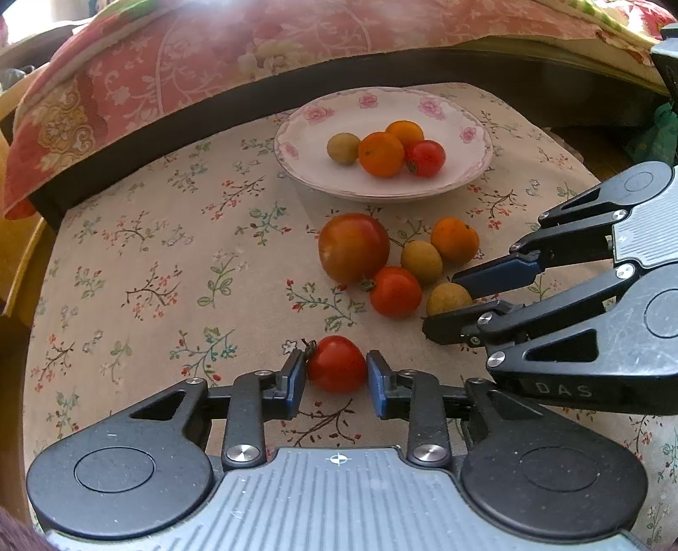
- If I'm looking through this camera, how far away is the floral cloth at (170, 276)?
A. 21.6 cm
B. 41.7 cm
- A
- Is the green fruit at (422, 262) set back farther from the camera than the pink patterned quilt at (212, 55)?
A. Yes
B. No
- B
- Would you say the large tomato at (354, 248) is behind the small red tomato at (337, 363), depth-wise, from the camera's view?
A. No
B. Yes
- B
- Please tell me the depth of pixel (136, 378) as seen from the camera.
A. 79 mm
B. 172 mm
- B
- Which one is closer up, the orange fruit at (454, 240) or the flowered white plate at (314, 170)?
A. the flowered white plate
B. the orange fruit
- B
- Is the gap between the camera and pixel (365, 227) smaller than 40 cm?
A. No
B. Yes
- B
